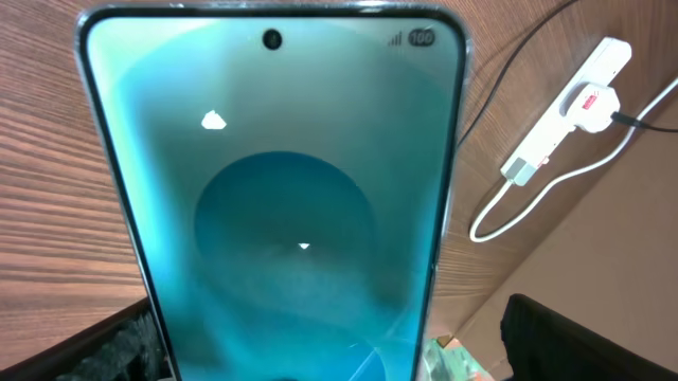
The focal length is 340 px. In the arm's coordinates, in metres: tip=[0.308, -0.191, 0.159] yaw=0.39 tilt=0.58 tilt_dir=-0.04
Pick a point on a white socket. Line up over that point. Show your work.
White socket: at (568, 111)
Going straight down, the gripper lands at: (336, 312)
Offset right in the picture ≈ 0.412 m
Offset up in the picture ≈ -0.101 m (measured parallel to the ground, though from here the point appears above the landing spot)
Picture right, in the arm's axes = (cos(yaw), sin(yaw)) = (cos(0.39), sin(0.39)) = (0.925, 0.380)
Picture up, in the arm's axes = (-sin(yaw), cos(yaw)) = (-0.380, 0.925)
Move = offset right × picture right + offset up × picture up = 0.412 × (0.925, 0.380) + (-0.101) × (-0.380, 0.925) = (0.419, 0.063) m
Target = tip + move = (0.308, -0.191) + (0.419, 0.063) = (0.727, -0.128) m
Distance to move = √(0.419² + 0.063²) = 0.424 m
Lined up before the move (within 0.02 m)? 0.424 ≥ 0.02, so no
